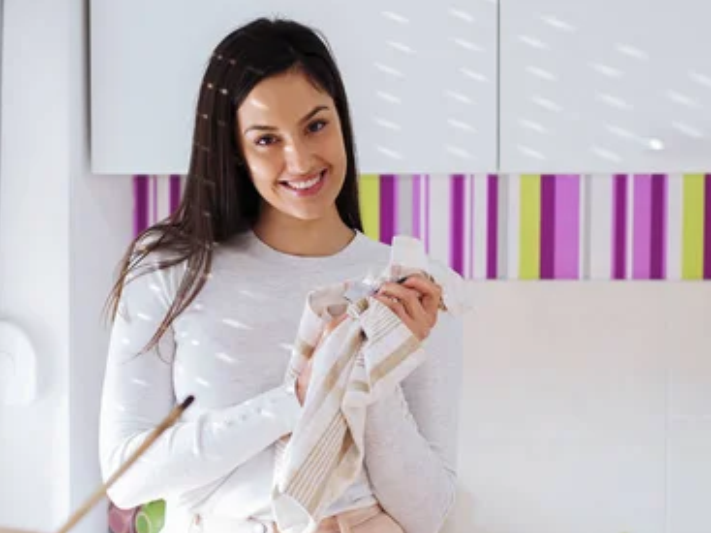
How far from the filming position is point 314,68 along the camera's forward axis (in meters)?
1.89

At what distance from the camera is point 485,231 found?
2952mm

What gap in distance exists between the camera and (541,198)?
9.66 ft

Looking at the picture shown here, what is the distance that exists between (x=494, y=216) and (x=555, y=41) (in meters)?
0.54

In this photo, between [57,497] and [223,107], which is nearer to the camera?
[223,107]

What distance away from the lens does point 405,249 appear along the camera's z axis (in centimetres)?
179

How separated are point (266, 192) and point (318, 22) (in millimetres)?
754

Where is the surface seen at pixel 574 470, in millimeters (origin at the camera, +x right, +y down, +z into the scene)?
(439, 408, 2859)

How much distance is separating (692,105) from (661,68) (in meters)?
0.08

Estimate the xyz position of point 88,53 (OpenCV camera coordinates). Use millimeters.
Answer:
(-484, -386, 2579)

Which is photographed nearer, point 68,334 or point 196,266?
point 196,266

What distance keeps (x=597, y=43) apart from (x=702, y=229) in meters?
0.59

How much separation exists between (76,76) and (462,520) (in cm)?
114

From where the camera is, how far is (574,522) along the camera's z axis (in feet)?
9.38

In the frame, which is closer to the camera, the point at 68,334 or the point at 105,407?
the point at 105,407

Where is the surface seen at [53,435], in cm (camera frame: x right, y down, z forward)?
(-53, 30, 250)

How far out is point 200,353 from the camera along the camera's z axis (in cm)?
184

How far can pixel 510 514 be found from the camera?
286 cm

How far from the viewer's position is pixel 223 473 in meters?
1.77

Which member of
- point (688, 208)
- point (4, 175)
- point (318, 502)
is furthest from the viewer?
point (688, 208)

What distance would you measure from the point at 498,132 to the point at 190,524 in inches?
39.8

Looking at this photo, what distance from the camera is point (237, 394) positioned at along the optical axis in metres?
1.85

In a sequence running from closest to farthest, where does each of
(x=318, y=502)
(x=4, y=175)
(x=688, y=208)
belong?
(x=318, y=502), (x=4, y=175), (x=688, y=208)
